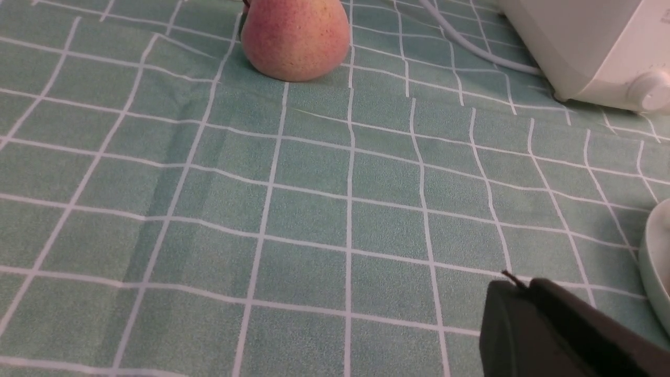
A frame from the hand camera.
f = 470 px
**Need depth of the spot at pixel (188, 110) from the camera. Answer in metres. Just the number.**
0.293

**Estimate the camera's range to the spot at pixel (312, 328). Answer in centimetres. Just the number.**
22.1

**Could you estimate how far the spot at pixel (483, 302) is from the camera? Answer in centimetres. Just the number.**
26.2

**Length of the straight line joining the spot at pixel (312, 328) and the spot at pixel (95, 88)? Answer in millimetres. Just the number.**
191

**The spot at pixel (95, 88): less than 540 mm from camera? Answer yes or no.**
Yes

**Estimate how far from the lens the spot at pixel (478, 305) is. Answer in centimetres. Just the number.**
26.0

